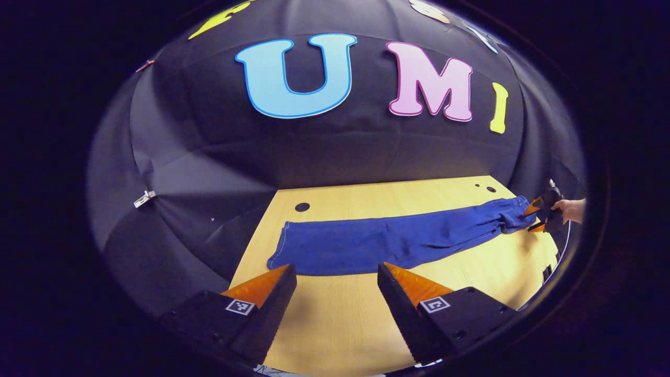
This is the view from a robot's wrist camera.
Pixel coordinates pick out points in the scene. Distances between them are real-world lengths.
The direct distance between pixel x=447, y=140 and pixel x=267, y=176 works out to 67.8cm.
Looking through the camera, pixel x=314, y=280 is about 31.7cm away.
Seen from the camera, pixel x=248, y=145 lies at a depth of 46.2cm.
